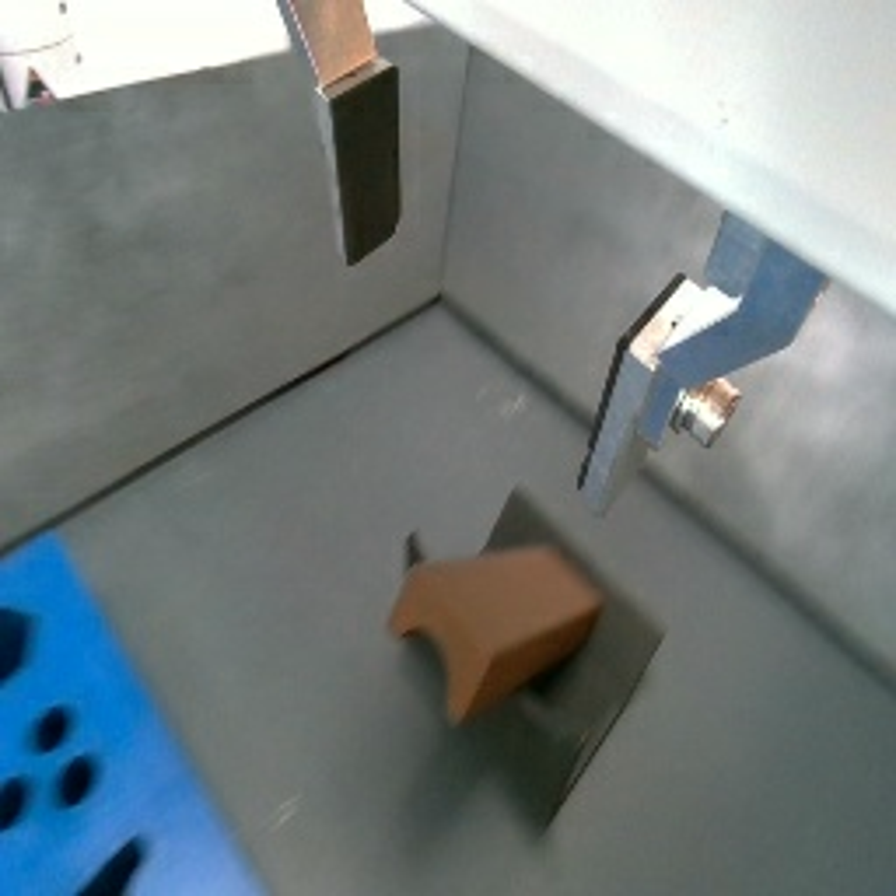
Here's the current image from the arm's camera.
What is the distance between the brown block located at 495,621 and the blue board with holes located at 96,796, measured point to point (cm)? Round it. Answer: A straight line from the brown block located at 495,621 to the blue board with holes located at 96,796 would be 19 cm long.
